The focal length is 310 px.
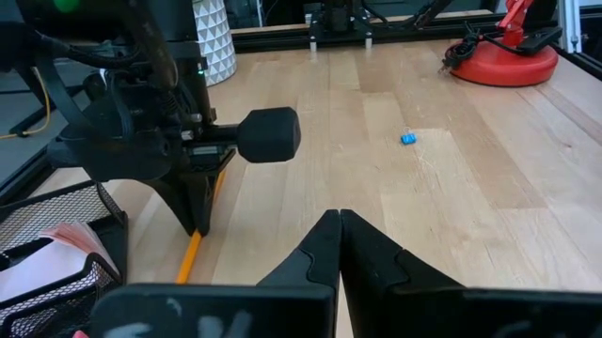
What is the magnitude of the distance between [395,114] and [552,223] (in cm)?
21.2

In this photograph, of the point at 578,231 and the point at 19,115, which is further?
the point at 19,115

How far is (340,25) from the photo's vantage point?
0.60 metres

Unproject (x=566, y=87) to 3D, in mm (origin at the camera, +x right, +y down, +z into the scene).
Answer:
(364, -117, 418)

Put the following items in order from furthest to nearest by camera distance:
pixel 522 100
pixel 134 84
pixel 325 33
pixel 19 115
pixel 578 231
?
pixel 19 115 → pixel 325 33 → pixel 522 100 → pixel 578 231 → pixel 134 84

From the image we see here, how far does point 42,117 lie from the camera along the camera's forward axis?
7.626ft

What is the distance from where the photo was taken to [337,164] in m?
0.34

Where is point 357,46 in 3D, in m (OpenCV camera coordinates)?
(0.108, -0.252, 0.609)

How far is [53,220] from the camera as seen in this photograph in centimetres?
26.7

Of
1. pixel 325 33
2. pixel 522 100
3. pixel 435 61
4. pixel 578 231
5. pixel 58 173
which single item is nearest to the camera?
pixel 578 231

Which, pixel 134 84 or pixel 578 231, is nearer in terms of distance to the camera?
pixel 134 84

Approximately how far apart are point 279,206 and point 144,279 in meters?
0.13

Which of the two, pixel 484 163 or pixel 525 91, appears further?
pixel 525 91

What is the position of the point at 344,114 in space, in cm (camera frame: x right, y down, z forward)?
(5.5, -7.9, 41.3)

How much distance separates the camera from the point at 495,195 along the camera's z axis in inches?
11.10

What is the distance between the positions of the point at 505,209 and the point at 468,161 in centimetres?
7.0

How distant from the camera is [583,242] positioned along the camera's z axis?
0.24 meters

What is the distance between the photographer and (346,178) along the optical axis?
31.6 centimetres

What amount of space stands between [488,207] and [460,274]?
0.261ft

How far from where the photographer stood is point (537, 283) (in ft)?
0.71

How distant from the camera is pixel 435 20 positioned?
2.015ft

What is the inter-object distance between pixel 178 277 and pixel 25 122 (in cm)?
286.9

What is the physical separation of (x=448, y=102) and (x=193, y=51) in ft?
1.13
